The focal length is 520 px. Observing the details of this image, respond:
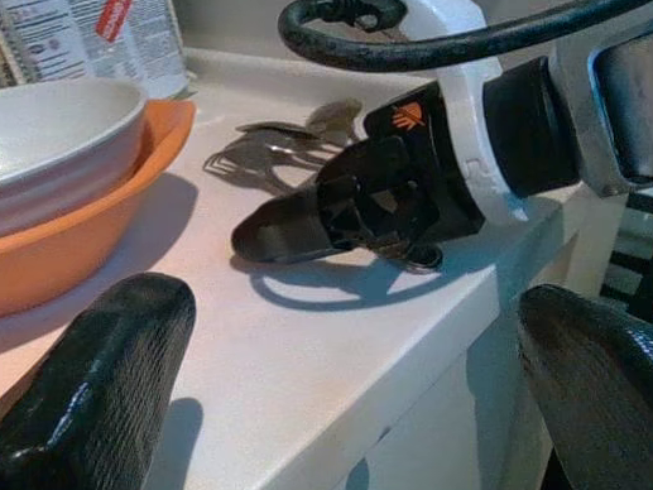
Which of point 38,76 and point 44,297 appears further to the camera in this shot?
point 38,76

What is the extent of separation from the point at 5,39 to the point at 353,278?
0.32 metres

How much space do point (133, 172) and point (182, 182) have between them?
93 mm

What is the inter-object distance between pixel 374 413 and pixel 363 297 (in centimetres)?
4.8

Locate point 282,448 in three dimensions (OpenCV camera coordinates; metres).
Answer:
(-0.014, 0.063, 0.157)

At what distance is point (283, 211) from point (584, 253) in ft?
0.70

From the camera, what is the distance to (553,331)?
8.8 centimetres

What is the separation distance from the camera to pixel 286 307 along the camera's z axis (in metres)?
0.21

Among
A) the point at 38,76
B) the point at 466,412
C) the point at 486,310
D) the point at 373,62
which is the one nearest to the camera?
the point at 373,62

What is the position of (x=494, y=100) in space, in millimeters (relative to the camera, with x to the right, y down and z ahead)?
(56, -48, 173)

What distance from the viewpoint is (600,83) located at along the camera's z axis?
0.497 feet

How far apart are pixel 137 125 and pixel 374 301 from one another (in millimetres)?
125

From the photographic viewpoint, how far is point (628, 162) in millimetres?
156

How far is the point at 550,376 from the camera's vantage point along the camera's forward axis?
0.09 meters

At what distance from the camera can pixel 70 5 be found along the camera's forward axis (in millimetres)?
378

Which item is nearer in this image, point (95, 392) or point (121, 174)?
point (95, 392)

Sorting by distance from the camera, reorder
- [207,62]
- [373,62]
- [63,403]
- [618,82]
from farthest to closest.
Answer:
[207,62] > [618,82] > [373,62] > [63,403]

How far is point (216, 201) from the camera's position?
0.29 meters

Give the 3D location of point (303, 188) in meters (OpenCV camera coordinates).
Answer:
(-0.009, -0.022, 0.206)

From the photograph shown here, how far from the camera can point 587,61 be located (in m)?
0.15

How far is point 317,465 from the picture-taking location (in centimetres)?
16.7

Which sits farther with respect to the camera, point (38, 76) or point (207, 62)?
point (207, 62)
